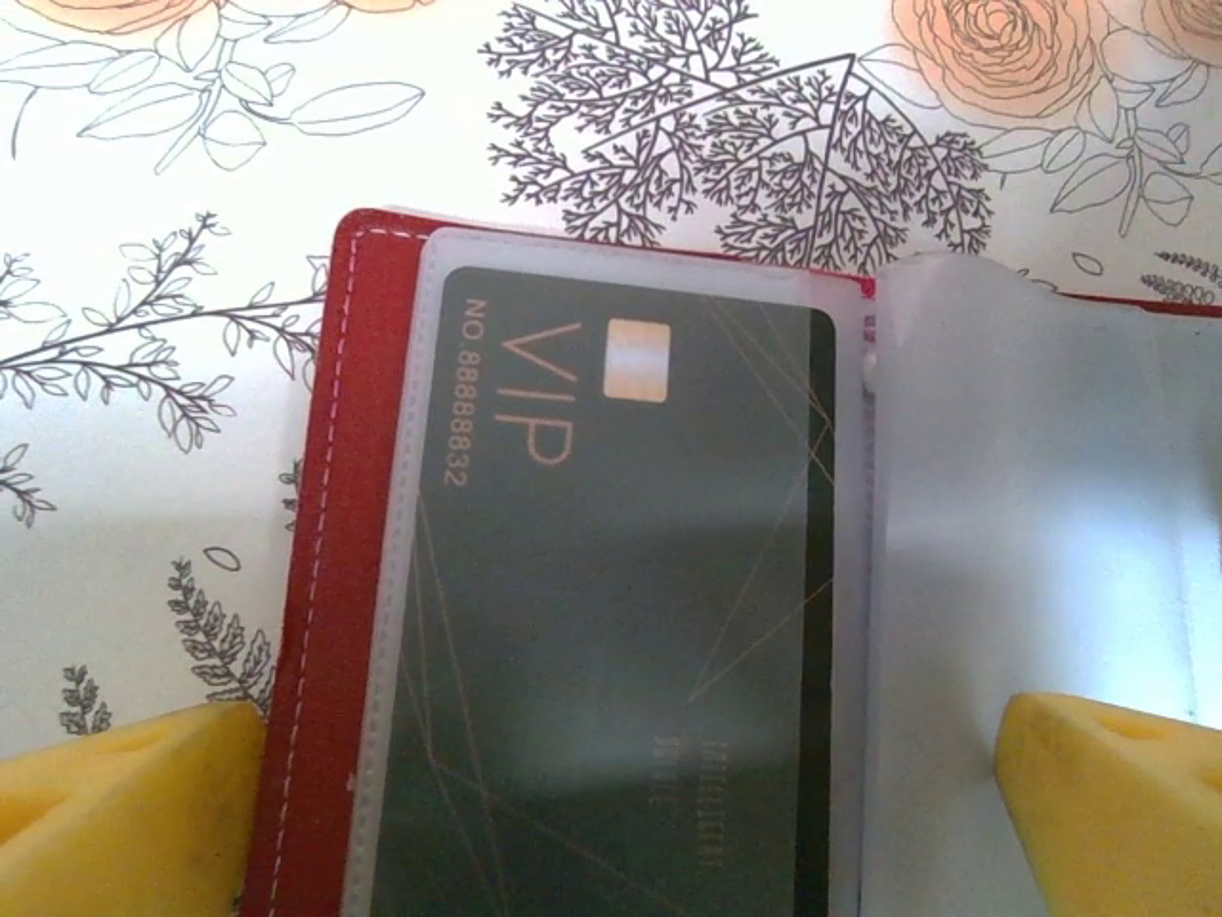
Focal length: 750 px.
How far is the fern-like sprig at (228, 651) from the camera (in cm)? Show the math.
True span ≈ 2.2 cm
Endpoints: (182, 559), (254, 703)
Apparent span = √((254 − 182)² + (703 − 559)²) = 161 px
Depth = focal length × true span ÷ apparent span = 750 × 2.2 ÷ 161 = 10.2 cm
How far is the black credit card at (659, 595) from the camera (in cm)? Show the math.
True span ≈ 5.5 cm
Endpoints: (408, 591), (830, 598)
Apparent span = √((830 − 408)² + (598 − 591)²) = 422 px
Depth = focal length × true span ÷ apparent span = 750 × 5.5 ÷ 422 = 9.8 cm
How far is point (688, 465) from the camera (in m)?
0.10
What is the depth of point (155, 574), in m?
0.10
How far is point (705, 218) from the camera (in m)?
0.12
